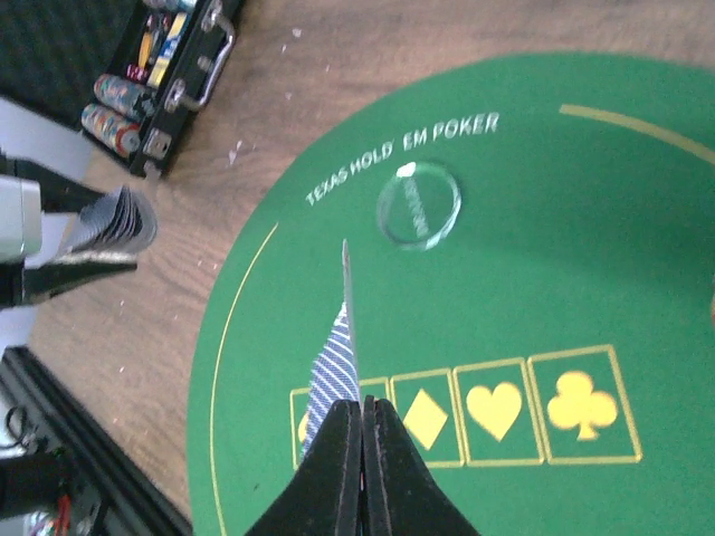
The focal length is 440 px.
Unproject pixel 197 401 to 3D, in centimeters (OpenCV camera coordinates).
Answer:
(-14.6, 12.4, 40.2)

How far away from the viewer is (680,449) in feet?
0.661

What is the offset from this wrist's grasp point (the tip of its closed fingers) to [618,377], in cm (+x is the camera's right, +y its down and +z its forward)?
(13.3, 2.2, 12.6)

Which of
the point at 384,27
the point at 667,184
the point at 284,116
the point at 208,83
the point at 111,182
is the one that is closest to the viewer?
the point at 667,184

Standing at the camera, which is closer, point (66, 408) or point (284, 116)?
point (284, 116)

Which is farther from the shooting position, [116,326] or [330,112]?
[116,326]

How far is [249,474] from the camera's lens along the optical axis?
0.348 metres

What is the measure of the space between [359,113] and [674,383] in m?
0.282

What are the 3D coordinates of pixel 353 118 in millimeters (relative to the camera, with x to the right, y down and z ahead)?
(-1, -124, 362)

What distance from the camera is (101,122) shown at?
21.16 inches

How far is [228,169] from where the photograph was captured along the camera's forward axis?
45.0cm

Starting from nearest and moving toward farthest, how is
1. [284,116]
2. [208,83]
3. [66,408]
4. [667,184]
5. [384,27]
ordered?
[667,184] < [384,27] < [284,116] < [208,83] < [66,408]

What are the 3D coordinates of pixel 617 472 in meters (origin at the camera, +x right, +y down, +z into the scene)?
(0.129, 0.101, 0.213)

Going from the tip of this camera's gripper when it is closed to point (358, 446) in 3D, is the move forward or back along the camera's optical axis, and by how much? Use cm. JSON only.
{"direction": "back", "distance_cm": 1.9}

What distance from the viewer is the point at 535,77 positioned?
0.916 feet

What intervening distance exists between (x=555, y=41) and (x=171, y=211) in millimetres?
411

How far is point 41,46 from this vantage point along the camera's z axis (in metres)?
0.568

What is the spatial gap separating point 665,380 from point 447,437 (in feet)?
0.392

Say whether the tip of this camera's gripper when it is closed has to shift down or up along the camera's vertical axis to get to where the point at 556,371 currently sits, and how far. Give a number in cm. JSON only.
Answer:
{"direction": "down", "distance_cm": 2.2}

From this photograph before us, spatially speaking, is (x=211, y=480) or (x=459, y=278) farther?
(x=211, y=480)

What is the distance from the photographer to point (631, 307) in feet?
0.734

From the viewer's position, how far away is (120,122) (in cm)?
51.3

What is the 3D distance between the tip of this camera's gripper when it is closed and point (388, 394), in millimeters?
205

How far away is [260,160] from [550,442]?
33.8 centimetres

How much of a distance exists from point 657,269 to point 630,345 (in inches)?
1.62

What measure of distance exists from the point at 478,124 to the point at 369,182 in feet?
0.297

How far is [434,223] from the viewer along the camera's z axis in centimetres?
29.6
